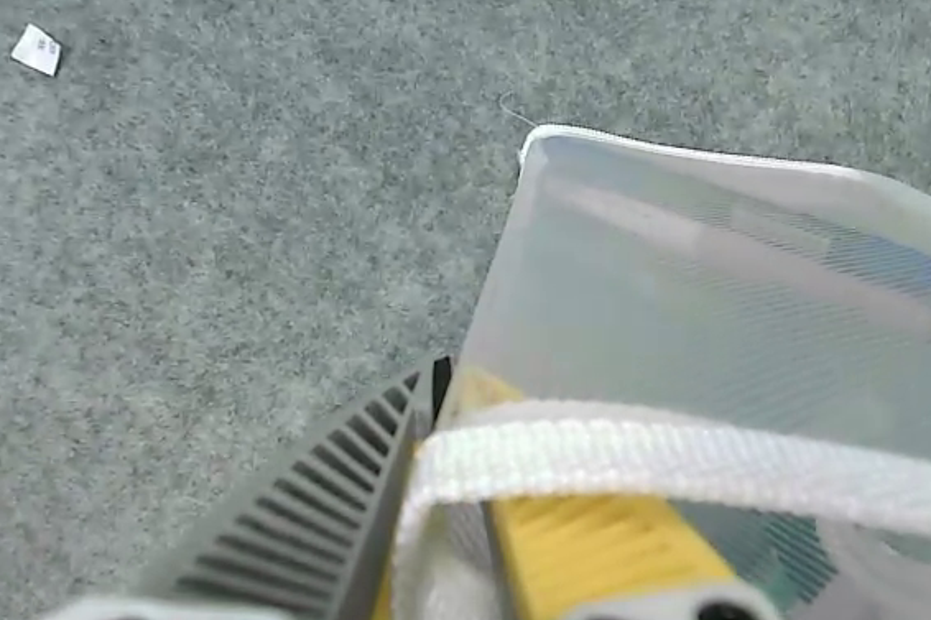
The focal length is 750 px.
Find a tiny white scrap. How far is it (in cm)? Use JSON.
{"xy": [38, 48], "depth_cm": 24.4}
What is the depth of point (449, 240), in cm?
26.7
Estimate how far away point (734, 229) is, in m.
0.197
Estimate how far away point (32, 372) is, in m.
0.256
